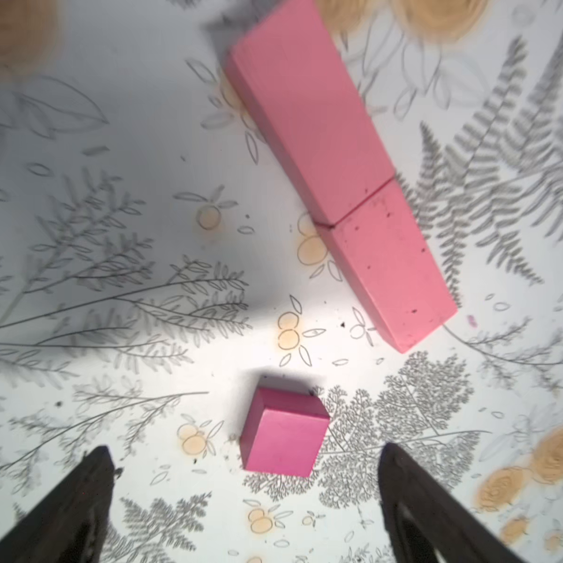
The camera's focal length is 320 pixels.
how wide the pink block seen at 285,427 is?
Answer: Around 34 mm.
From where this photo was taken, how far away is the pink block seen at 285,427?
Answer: Around 130 mm.
